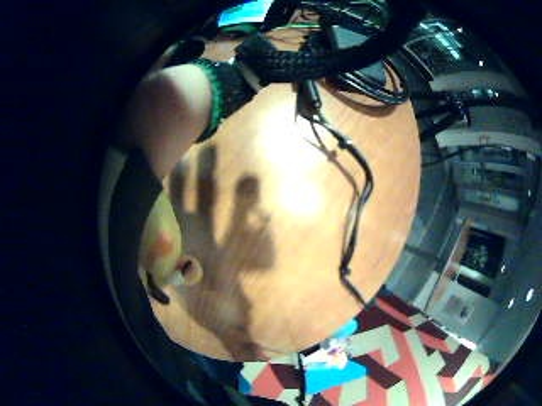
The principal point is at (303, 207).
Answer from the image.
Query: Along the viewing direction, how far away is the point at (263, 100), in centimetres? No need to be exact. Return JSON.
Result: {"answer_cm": 9}
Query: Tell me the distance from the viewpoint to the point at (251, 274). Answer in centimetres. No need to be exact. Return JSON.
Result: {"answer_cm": 12}
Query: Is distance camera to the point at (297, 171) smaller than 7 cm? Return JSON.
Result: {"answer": false}
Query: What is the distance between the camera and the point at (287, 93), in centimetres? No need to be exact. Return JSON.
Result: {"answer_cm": 10}
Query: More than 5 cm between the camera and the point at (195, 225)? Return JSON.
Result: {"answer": true}
